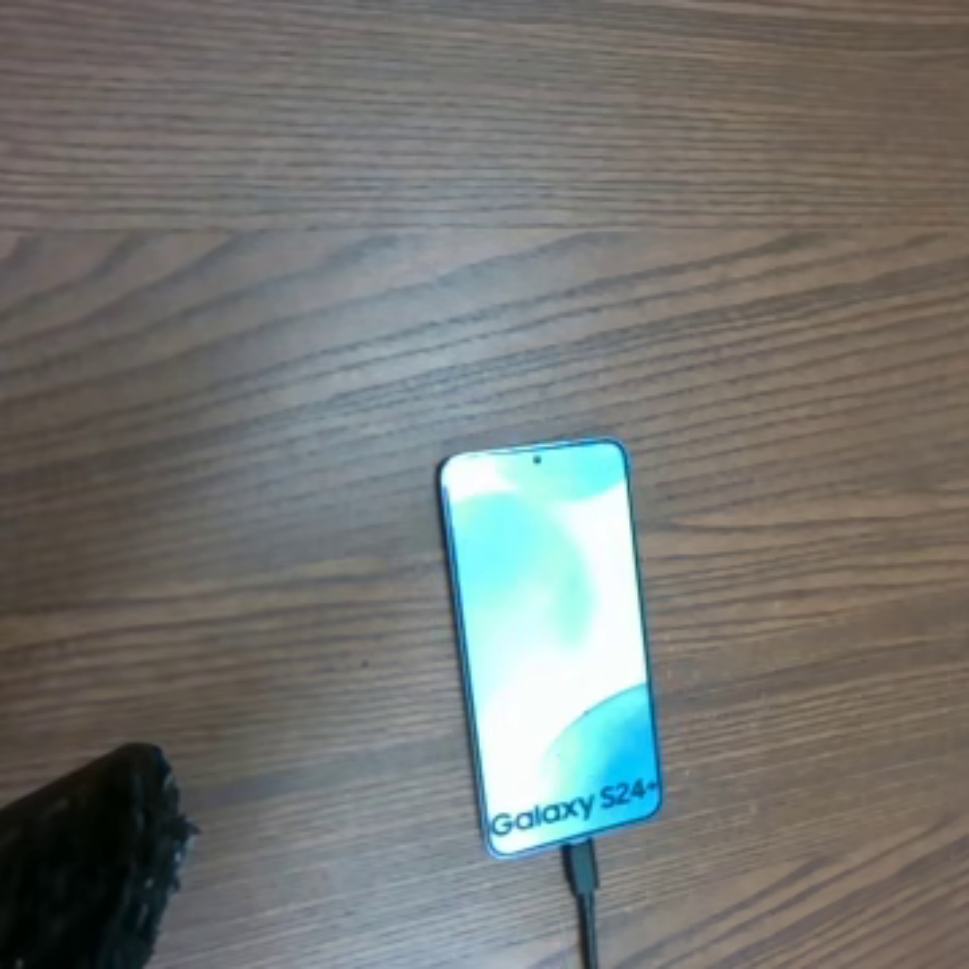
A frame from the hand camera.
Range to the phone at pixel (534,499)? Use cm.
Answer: 33.7 centimeters
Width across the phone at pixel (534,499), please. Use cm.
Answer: 7.4 centimeters
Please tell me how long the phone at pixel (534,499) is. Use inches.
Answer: 6.2 inches
